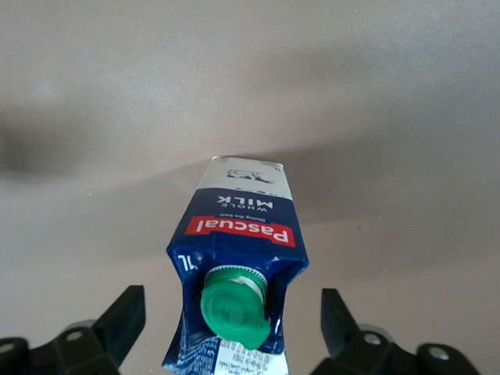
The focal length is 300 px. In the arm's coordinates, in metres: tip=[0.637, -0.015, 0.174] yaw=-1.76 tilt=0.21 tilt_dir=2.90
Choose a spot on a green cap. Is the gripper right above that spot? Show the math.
Green cap: pixel (233, 312)
Spot straight below the gripper: (233, 305)
Gap right in the picture ~ 0.002 m
Gap up in the picture ~ 0.016 m (measured in the arm's xy plane; from this camera angle, the point appears below the landing spot)
Picture right, in the arm's axes = (cos(yaw), sin(yaw)) = (cos(-1.76), sin(-1.76)) = (-0.188, -0.982)
Picture up, in the arm's axes = (-sin(yaw), cos(yaw)) = (0.982, -0.188)
Move = gap right * picture right + gap up * picture up = 0.002 * (-0.188, -0.982) + 0.016 * (0.982, -0.188) = (0.015, -0.005) m
Target = tip + move = (0.637, -0.015) + (0.015, -0.005) = (0.652, -0.020) m
Distance to move = sqrt(0.015**2 + (-0.005)**2) = 0.016 m
Lined up (within 0.02 m)? 0.016 < 0.02, so yes
